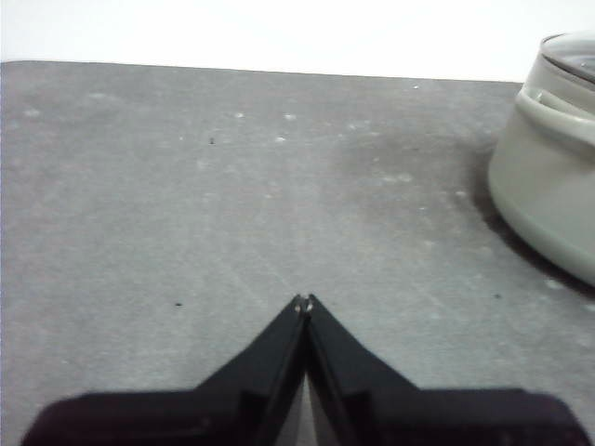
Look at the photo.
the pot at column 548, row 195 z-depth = 297 mm.
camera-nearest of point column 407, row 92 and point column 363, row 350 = Point column 363, row 350.
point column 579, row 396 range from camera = 239 mm.
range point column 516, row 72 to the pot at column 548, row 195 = 580 mm.
